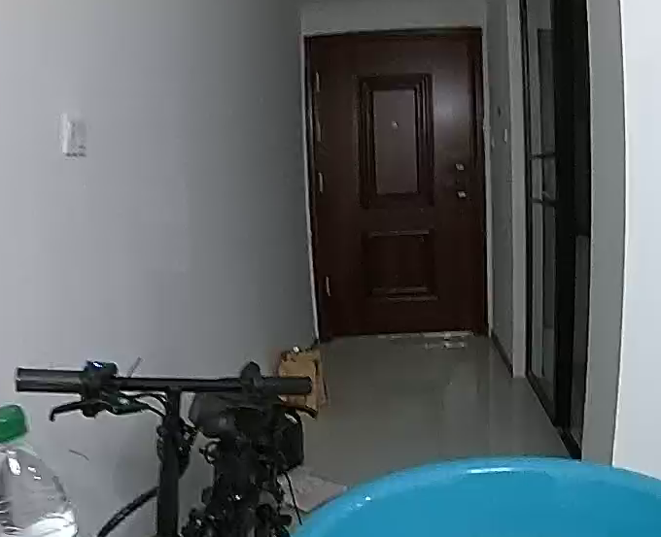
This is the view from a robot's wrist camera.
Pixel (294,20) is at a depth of 3.800 m.
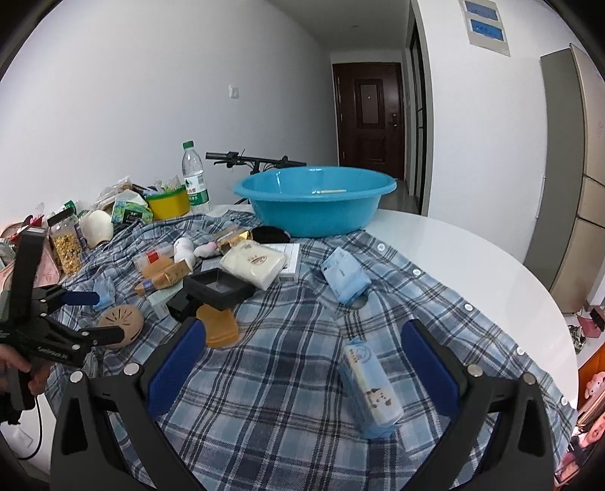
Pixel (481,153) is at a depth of 1.072 m.
